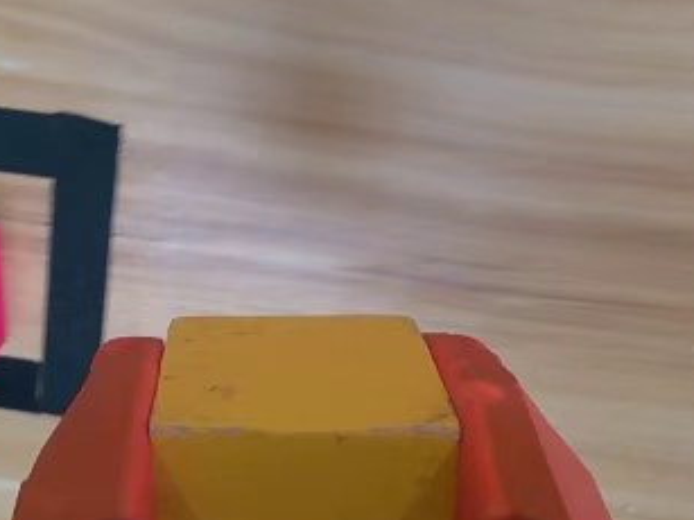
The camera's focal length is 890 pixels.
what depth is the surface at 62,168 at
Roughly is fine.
27 centimetres

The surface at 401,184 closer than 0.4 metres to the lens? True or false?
True

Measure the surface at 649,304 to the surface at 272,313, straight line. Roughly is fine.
12 centimetres

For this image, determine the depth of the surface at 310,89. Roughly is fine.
26 centimetres

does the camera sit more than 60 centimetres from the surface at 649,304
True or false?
False

